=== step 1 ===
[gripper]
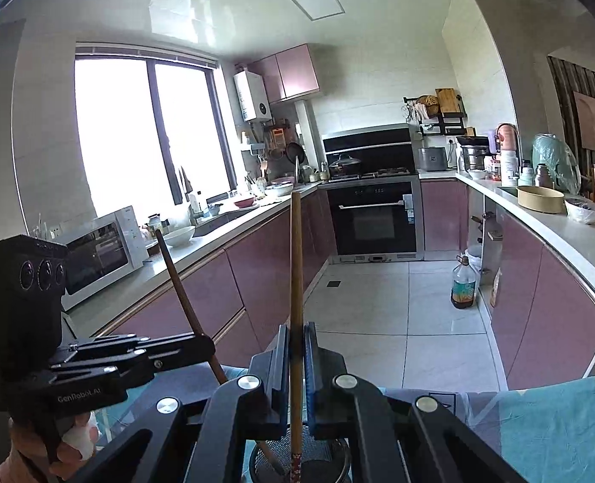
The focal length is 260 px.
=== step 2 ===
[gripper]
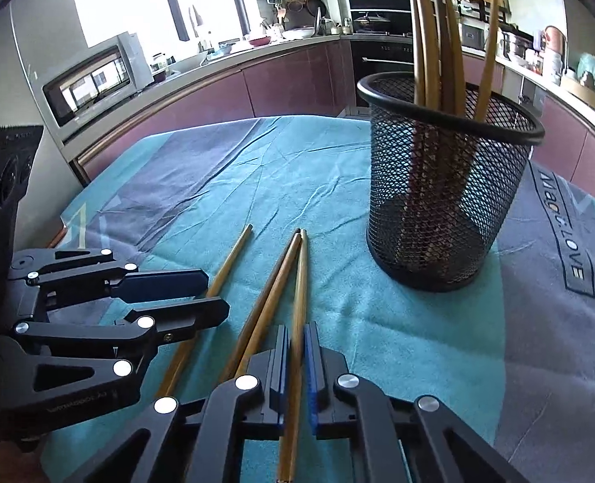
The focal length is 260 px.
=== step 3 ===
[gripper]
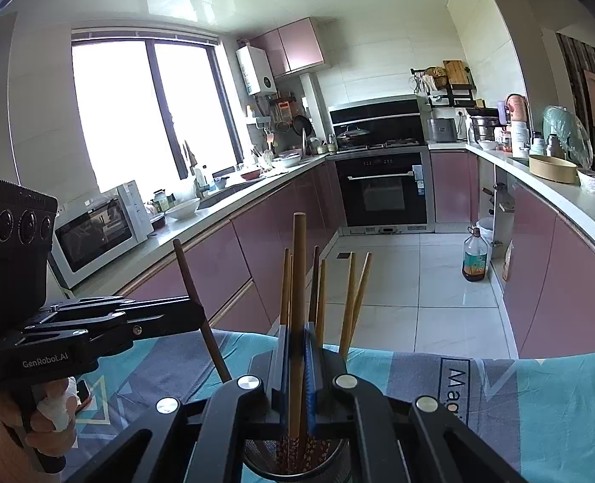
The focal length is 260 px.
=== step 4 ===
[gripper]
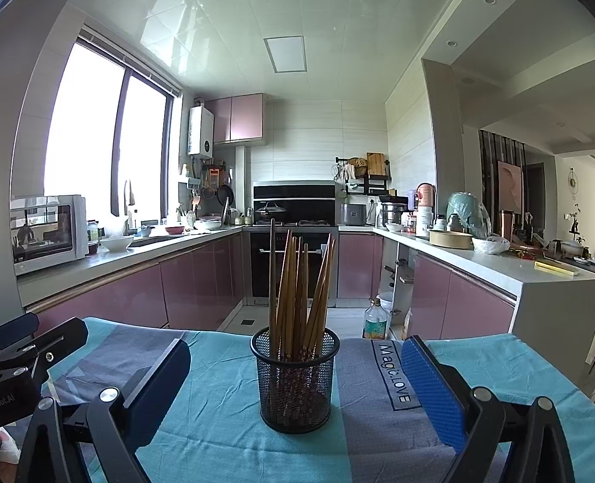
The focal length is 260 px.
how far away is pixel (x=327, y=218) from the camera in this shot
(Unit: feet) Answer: 9.3
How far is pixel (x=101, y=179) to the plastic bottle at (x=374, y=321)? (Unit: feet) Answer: 7.2
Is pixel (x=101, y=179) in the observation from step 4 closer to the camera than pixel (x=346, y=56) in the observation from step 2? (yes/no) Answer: Yes.
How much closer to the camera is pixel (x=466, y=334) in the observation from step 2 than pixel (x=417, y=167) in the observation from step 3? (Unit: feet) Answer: 6.1
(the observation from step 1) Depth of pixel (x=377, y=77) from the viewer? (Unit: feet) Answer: 7.5
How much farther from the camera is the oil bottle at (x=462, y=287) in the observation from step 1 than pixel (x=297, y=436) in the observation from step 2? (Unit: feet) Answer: 4.4
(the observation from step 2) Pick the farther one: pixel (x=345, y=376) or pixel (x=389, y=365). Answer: pixel (x=389, y=365)
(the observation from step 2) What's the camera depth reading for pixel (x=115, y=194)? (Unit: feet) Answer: 1.0
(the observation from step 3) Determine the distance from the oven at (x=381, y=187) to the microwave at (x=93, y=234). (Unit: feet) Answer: 7.0
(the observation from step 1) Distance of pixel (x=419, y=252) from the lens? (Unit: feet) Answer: 7.4
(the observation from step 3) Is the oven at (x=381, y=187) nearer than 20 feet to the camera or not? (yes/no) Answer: Yes.
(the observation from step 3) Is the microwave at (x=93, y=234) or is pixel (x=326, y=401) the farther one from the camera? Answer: microwave at (x=93, y=234)
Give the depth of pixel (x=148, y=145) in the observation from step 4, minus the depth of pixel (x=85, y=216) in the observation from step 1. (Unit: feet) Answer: 3.1
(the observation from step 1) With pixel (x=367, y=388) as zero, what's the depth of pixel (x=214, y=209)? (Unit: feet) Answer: 5.8
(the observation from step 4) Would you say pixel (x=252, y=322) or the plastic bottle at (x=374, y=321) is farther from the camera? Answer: pixel (x=252, y=322)
